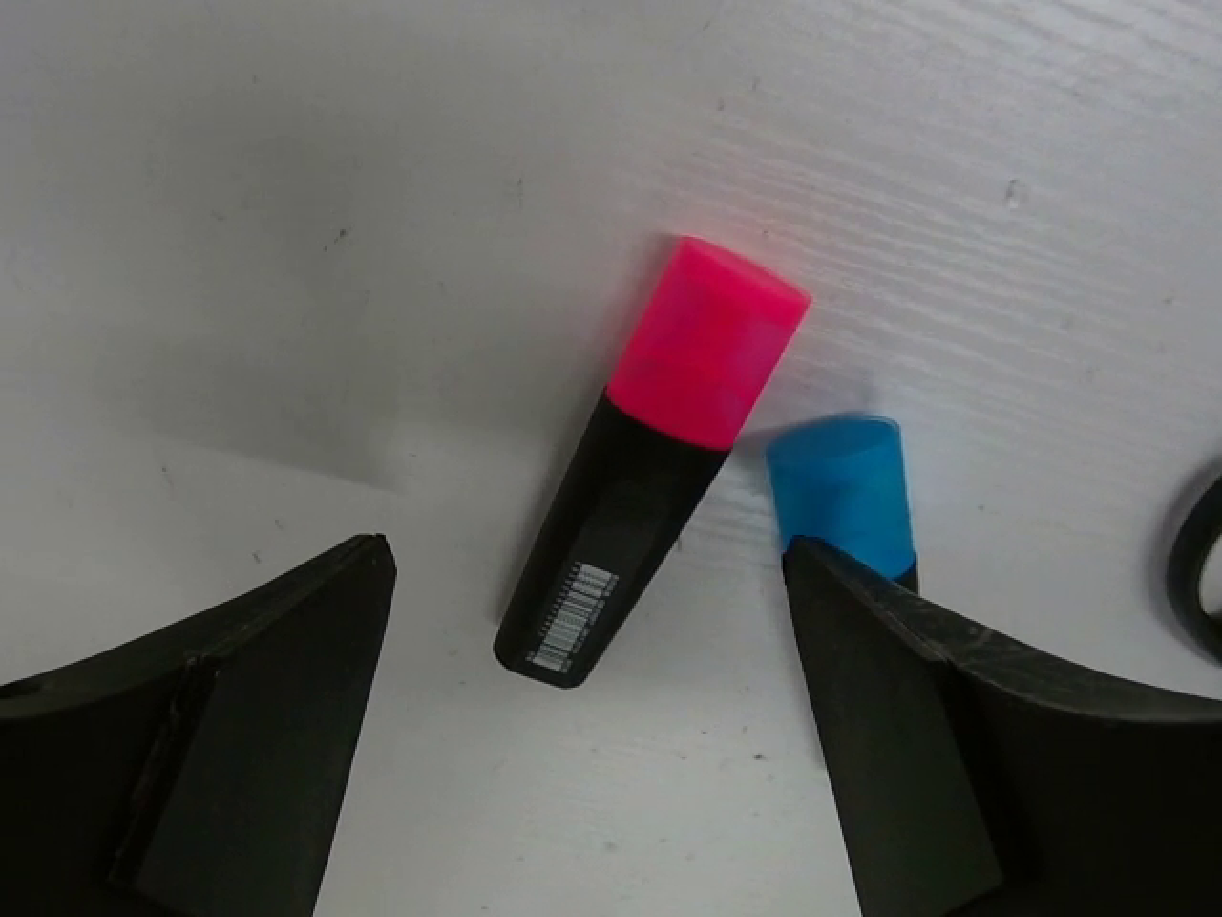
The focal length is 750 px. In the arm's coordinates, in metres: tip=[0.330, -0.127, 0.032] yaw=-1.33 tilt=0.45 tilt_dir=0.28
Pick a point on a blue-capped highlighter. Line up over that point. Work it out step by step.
Blue-capped highlighter: pixel (837, 467)
Where the gripper would land: (587, 544)
Gap right in the picture ~ 0.048 m
Gap up in the picture ~ 0.018 m
Picture right, in the arm's axes = (cos(yaw), sin(yaw)) = (cos(-1.33), sin(-1.33)) = (0.238, -0.971)
Picture up, in the arm's axes = (-sin(yaw), cos(yaw)) = (0.971, 0.238)
Move = gap right * picture right + gap up * picture up = 0.048 * (0.238, -0.971) + 0.018 * (0.971, 0.238) = (0.029, -0.042) m
Target = tip + move = (0.330, -0.127) + (0.029, -0.042) = (0.359, -0.169) m
Distance to move = sqrt(0.029**2 + (-0.042)**2) = 0.051 m
Lined up before the move (within 0.02 m)? 0.051 >= 0.02, so no
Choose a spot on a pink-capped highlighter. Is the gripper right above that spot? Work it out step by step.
Pink-capped highlighter: pixel (718, 323)
Where the gripper would land: (587, 544)
Gap right in the picture ~ 0.024 m
Gap up in the picture ~ 0.047 m
Picture right, in the arm's axes = (cos(yaw), sin(yaw)) = (cos(-1.33), sin(-1.33)) = (0.238, -0.971)
Picture up, in the arm's axes = (-sin(yaw), cos(yaw)) = (0.971, 0.238)
Move = gap right * picture right + gap up * picture up = 0.024 * (0.238, -0.971) + 0.047 * (0.971, 0.238) = (0.051, -0.012) m
Target = tip + move = (0.330, -0.127) + (0.051, -0.012) = (0.381, -0.139) m
Distance to move = sqrt(0.051**2 + (-0.012)**2) = 0.052 m
Lined up (within 0.02 m)? 0.052 >= 0.02, so no
